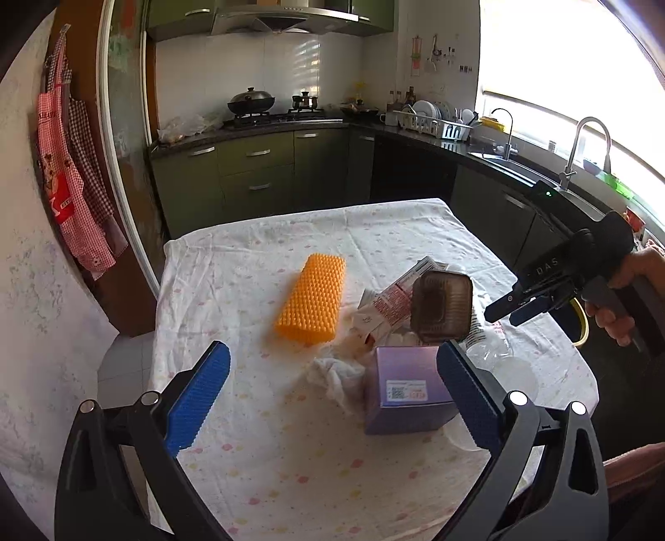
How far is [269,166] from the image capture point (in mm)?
1432

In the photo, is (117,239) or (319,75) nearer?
(117,239)

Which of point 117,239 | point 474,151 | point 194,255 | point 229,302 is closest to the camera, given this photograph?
point 229,302

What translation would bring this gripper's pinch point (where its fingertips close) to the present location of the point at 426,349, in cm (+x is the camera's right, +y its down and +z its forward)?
(7.9, 2.7, 6.2)

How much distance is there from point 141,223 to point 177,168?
0.46 m

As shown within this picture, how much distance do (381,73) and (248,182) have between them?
4.623 feet

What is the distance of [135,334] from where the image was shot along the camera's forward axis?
1027 mm

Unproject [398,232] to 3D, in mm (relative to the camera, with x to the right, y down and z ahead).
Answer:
(135, -83, 486)

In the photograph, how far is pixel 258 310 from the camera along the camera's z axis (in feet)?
1.06

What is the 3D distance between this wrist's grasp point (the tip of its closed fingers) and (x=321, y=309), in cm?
16.0

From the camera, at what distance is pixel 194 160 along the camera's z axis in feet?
3.91

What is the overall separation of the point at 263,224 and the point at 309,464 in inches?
15.12

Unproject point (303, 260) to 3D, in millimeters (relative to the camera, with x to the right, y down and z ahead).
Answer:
(-43, -22, 408)

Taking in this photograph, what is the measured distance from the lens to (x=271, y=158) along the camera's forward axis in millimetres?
1408

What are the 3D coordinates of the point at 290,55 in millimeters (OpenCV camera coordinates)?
(-304, -1678, 1414)

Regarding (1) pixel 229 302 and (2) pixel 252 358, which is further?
(1) pixel 229 302

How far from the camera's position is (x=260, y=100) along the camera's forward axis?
1.30 meters

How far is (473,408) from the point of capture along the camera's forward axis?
6.9 centimetres

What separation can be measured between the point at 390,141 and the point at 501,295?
1.16 m

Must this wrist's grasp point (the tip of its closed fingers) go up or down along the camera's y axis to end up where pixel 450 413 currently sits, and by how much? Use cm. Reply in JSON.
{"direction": "down", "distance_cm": 8.0}

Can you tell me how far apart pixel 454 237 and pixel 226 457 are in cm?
53.0

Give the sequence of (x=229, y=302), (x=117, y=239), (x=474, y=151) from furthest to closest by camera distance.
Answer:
(x=474, y=151)
(x=117, y=239)
(x=229, y=302)

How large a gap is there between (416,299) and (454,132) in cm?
141.3

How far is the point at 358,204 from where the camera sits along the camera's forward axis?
171.2 centimetres

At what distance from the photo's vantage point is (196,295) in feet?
1.10

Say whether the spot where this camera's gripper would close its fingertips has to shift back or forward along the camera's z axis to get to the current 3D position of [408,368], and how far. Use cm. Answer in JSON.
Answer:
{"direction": "forward", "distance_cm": 4.8}

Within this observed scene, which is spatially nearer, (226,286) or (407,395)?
(407,395)
